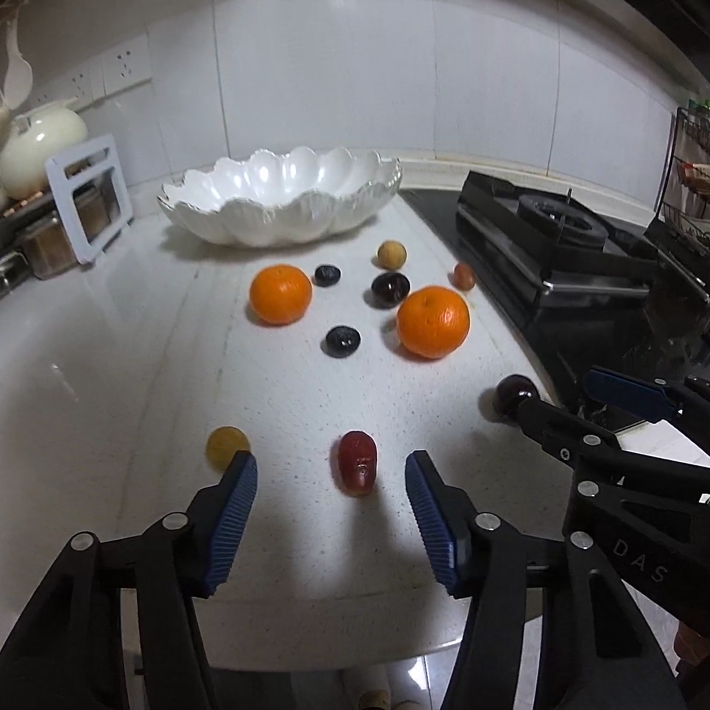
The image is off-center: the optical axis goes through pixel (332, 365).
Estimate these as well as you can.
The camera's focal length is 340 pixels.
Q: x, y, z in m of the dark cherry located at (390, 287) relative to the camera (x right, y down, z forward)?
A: (0.043, -0.061, 0.235)
